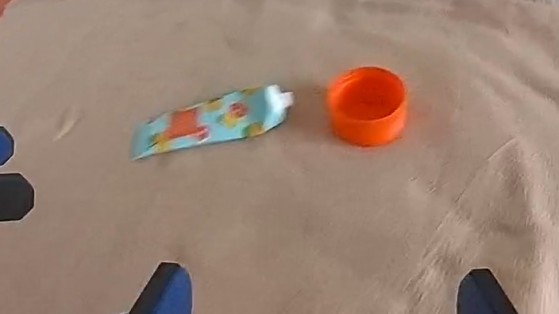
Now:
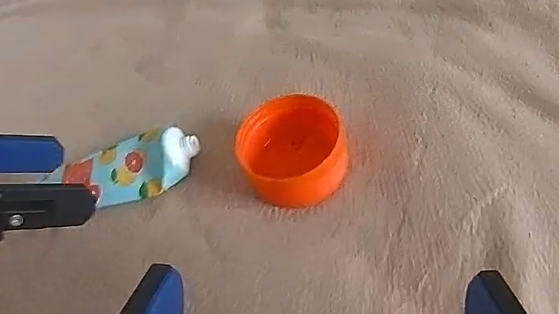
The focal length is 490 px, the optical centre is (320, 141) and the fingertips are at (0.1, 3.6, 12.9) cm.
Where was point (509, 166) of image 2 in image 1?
[520, 126]
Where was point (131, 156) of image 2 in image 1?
[235, 105]
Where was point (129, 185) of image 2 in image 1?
[233, 127]
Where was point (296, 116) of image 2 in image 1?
[371, 82]
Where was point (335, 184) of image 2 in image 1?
[397, 132]
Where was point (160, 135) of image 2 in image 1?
[262, 90]
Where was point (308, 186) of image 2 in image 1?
[382, 130]
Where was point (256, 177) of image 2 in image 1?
[345, 120]
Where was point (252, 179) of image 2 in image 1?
[338, 123]
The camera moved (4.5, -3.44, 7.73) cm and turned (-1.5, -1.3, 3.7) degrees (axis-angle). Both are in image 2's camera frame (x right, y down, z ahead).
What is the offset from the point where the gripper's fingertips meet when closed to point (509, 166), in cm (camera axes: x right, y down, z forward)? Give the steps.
Same point in image 1: (520, 126)
Lens distortion: significant, but it mostly cancels in the depth
With the camera's turn undone = (520, 126) rotated by (1.5, 1.3, -3.7) degrees = (532, 100)
Shift in y = 100 - 166 = -66 px
Pixels from centre = 100 - 141 = -41 px
Depth = (focal length * move down - pixels from centre * move ahead) / shift = (490 * (-3.44) - (-41) * 7.73) / (-66) = (-1685.6 - (-316.93)) / (-66) = -1368.67 / (-66) = 20.7 cm
Right of the camera ≈ 8.5 cm
Down from the camera ≈ 1.1 cm
Offset = (right, down, depth) - fingertips = (8.5, 1.1, 20.7) - (0.1, 3.6, 12.9) = (8.4, -2.5, 7.8) cm
Between the fingers? no
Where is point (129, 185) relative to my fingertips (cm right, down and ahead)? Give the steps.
Same point in image 1: (233, 127)
Lens distortion: too large to triangulate
Estimated depth ≈ 22.4 cm
Right of the camera ≈ -9.3 cm
Down from the camera ≈ 2.1 cm
Offset = (right, down, depth) - fingertips = (-9.3, 2.1, 22.4) - (0.1, 3.6, 12.9) = (-9.4, -1.5, 9.5) cm
Between the fingers? no
